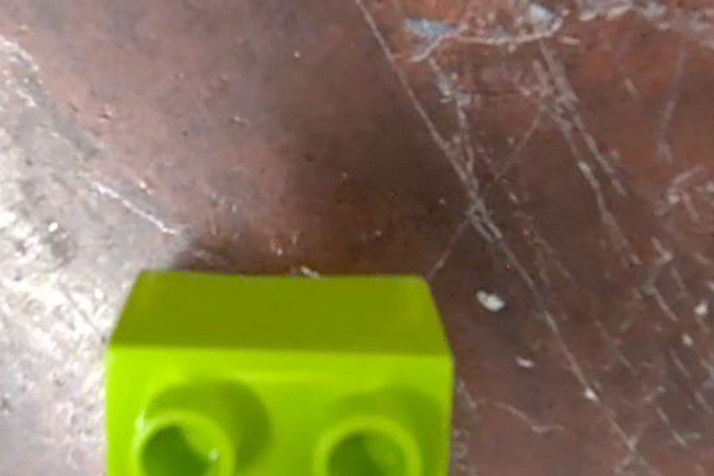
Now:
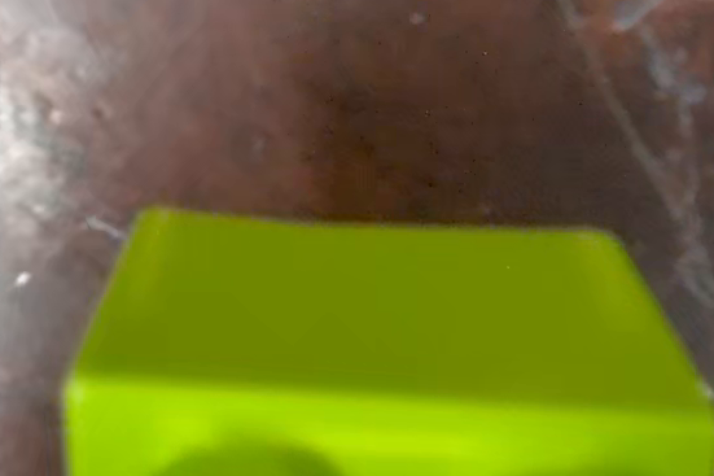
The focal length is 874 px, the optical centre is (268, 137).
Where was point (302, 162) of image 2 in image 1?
[230, 146]
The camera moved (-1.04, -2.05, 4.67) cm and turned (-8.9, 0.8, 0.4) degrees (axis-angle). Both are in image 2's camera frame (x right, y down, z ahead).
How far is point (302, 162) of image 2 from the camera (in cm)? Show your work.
Match in image 1: (230, 146)
Lens distortion: small
With the camera's turn undone = (230, 146) rotated by (8.9, -0.8, -0.4) degrees = (217, 10)
Shift in y = 10 - 162 = -152 px
Pixels from centre = 10 - 137 = -127 px
Depth = (focal length * move down - pixels from centre * move ahead) / shift = (874 * (-2.05) - (-127) * 4.67) / (-152) = (-1791.7 - (-593.09)) / (-152) = -1198.61 / (-152) = 7.9 cm
